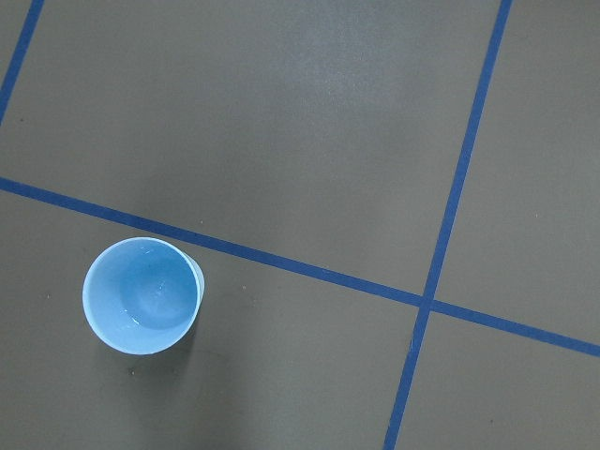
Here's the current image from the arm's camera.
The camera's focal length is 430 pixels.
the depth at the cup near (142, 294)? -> around 36 cm
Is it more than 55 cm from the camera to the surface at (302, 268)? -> no
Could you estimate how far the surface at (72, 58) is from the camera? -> around 38 cm
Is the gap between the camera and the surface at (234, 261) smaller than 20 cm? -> no
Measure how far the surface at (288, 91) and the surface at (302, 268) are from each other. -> around 16 cm
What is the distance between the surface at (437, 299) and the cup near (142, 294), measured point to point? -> around 26 cm
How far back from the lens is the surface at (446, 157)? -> around 40 cm
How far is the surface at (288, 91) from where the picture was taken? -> around 39 cm
